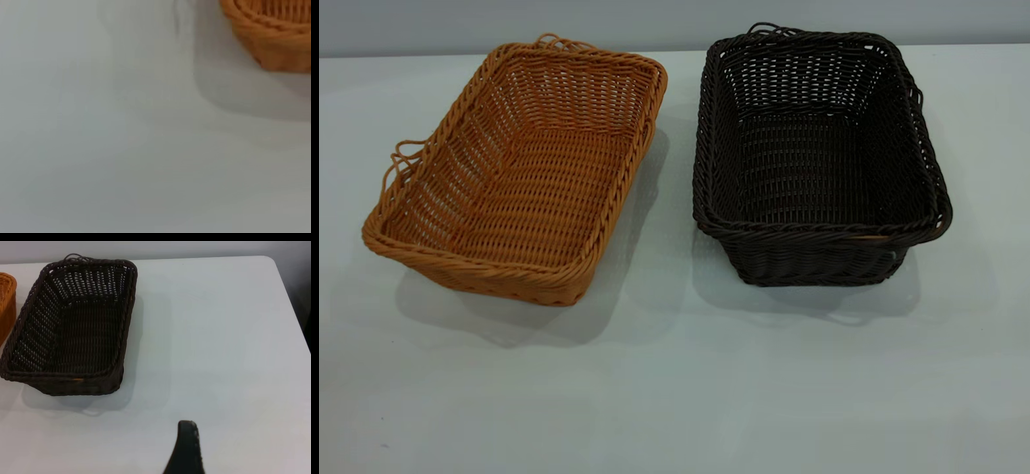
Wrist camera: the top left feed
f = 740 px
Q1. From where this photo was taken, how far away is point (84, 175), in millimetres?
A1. I'd say 520 mm.

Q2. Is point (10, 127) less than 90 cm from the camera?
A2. yes

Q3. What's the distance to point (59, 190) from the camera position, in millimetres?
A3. It's 514 mm away.

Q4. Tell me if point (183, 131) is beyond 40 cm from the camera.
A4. yes

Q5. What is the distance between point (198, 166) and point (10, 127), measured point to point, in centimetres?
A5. Approximately 13.9 cm.

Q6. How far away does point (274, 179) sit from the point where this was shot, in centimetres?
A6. Estimated at 52.4 cm.

